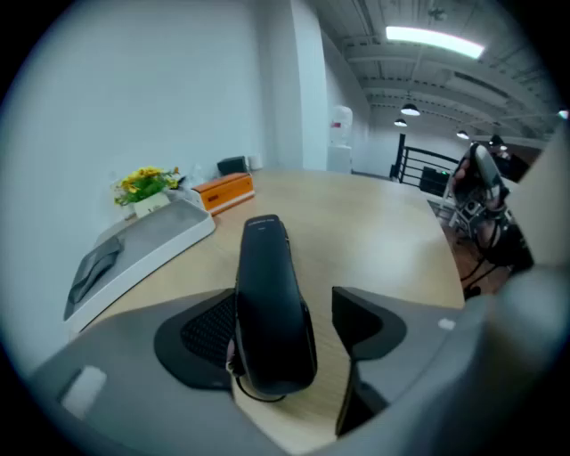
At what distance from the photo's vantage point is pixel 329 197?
410 mm

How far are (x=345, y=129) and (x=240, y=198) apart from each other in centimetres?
155.5

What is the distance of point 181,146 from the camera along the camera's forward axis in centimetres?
53.0

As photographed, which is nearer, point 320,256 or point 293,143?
point 320,256

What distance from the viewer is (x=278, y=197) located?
1.395 feet

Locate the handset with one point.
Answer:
(271, 303)

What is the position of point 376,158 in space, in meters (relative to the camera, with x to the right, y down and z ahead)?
(3.397, -2.592, 4.145)

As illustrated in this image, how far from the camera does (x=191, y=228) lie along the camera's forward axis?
0.777 ft

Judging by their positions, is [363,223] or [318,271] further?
[363,223]

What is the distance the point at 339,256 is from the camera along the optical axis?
0.674 feet

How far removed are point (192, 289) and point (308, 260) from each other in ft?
0.60

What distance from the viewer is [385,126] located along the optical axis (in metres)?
3.38

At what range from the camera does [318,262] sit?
0.20m

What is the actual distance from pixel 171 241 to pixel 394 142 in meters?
6.04

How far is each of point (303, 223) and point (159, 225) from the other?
38.4 cm

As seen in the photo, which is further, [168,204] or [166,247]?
[168,204]

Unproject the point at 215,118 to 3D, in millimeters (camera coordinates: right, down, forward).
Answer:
(-407, -628, 600)

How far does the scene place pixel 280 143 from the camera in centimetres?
100.8
